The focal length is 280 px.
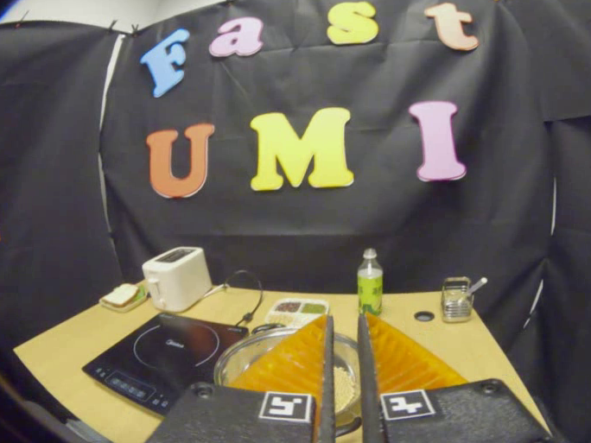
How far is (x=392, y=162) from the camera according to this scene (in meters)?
0.85

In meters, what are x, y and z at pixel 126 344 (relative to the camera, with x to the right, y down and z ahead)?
(-0.386, 0.308, 0.477)

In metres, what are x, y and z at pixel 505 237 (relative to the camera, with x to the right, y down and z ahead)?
(0.734, 0.077, 0.782)

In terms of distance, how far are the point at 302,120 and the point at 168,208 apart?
62.7cm

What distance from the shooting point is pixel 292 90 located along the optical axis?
879 mm

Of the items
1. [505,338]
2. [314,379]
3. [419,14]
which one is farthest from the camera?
[505,338]

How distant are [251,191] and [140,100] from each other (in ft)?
2.29

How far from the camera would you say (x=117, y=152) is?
100.0 cm

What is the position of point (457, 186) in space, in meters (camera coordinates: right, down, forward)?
(0.535, -0.128, 0.805)

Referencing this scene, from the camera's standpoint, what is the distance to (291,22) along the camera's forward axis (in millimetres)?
806

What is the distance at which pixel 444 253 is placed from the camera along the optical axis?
2.822 feet

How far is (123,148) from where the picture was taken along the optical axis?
994 mm

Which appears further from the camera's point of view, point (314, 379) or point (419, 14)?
point (419, 14)

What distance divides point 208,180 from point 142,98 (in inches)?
21.49

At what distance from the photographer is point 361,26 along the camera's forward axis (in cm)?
78.0

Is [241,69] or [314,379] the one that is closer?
[314,379]

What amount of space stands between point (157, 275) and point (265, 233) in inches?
16.55

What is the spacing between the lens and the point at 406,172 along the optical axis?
2.768ft

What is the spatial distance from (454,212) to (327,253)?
47.0 cm

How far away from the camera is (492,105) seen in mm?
716

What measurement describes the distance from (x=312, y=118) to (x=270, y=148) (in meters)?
0.18

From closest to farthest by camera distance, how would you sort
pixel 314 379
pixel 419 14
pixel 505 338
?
pixel 314 379
pixel 419 14
pixel 505 338
